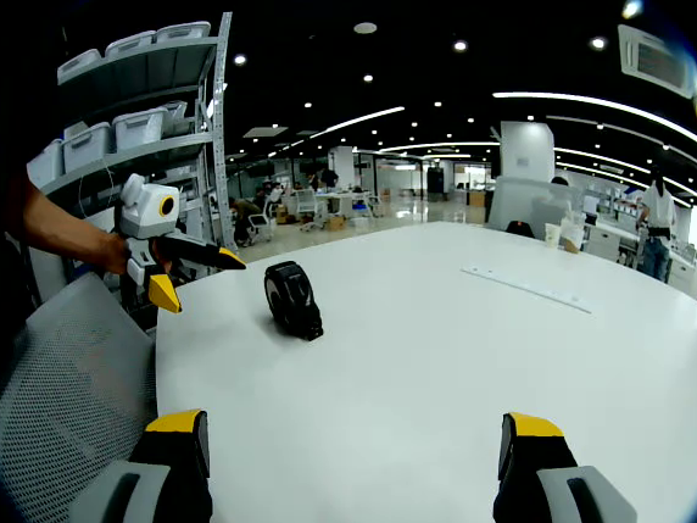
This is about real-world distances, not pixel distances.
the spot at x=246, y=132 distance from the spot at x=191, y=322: 5.296 m
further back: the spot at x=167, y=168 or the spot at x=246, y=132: the spot at x=246, y=132
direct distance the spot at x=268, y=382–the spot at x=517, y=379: 0.257 m
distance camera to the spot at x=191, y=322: 0.362 m
